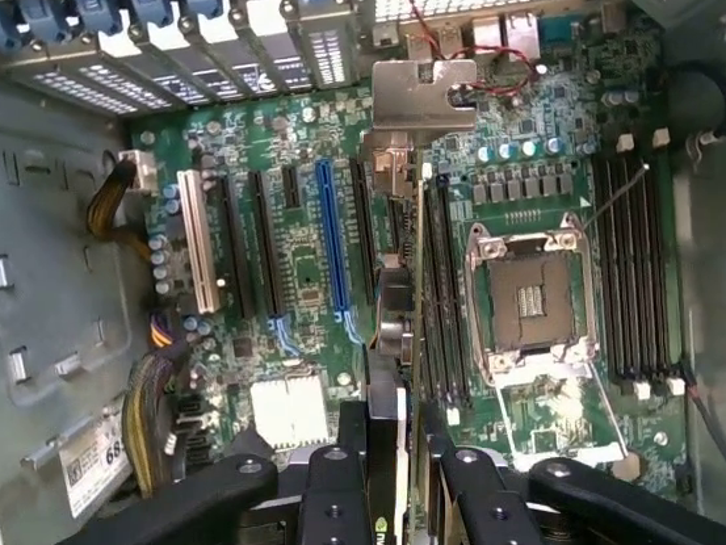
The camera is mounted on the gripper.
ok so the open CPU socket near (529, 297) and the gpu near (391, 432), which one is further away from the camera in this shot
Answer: the open CPU socket
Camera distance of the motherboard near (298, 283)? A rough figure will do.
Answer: 0.32 m
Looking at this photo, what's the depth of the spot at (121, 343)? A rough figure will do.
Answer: 0.29 m
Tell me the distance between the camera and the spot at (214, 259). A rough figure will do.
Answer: 0.32 m
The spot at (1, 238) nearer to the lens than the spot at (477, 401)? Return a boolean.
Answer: true
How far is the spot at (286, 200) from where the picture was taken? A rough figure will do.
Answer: 0.31 m
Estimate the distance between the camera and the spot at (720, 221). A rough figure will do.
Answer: 0.28 m
